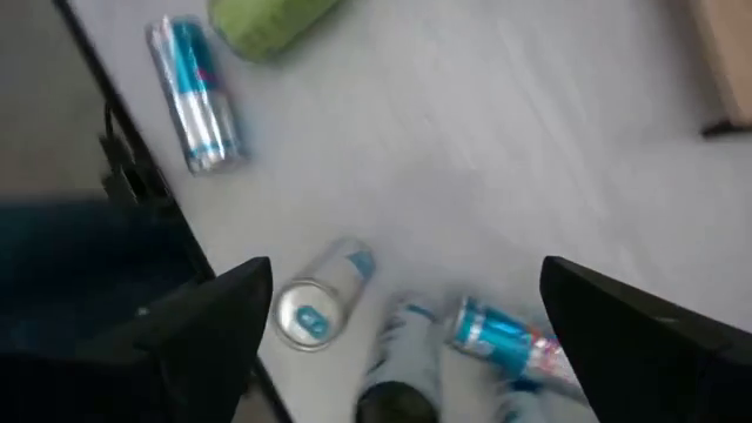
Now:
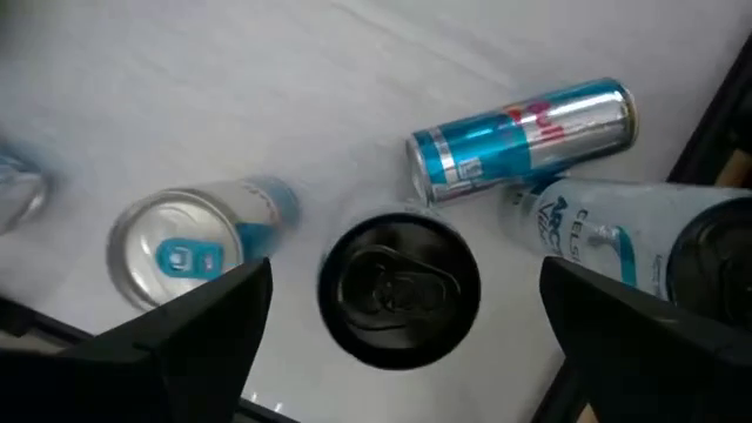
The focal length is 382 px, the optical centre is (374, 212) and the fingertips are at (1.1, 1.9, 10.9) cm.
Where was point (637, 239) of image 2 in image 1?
out of view
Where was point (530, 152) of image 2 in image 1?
[526, 364]
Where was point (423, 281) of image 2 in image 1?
out of view
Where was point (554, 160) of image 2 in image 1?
[536, 378]
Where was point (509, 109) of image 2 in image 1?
[535, 328]
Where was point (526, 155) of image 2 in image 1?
[523, 364]
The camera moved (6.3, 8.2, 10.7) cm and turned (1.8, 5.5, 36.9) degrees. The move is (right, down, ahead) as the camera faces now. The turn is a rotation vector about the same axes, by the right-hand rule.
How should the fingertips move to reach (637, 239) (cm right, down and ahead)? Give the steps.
Match in image 1: out of view, so can't triangulate
Depth by eye ~ 14.5 cm
Right of the camera = (x - centre x) * depth / focal length = (637 - 374) * 14.5 / 382 = 10.0 cm
Down from the camera = (y - centre y) * depth / focal length = (239 - 212) * 14.5 / 382 = 1.0 cm
From the fingertips = (right, down, depth) - fingertips = (10.0, 1.0, 14.5) - (1.1, 1.9, 10.9) = (8.9, -0.9, 3.6) cm
Between the fingers? no
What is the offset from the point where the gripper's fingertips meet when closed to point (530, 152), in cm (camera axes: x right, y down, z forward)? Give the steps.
Match in image 1: (526, 364)
Lens distortion: small
Corrected for the turn = (526, 364) rotated by (-1.8, -5.5, -36.9) degrees = (550, 263)
Disparity in y = 263 - 152 = 111 px
Pixels from centre = 263 - 212 = 51 px
Depth = (focal length * move down - pixels from centre * move ahead) / disparity = (382 * 8.2 - 51 * 10.7) / 111 = (3132.4 - 545.7) / 111 = 2586.7 / 111 = 23.3 cm
Right of the camera = (x - centre x) * depth / focal length = (530 - 374) * 23.3 / 382 = 9.5 cm
Down from the camera = (y - centre y) * depth / focal length = (152 - 212) * 23.3 / 382 = -3.7 cm
From the fingertips = (right, down, depth) - fingertips = (9.5, -3.7, 23.3) - (1.1, 1.9, 10.9) = (8.4, -5.6, 12.4) cm
Between the fingers? no
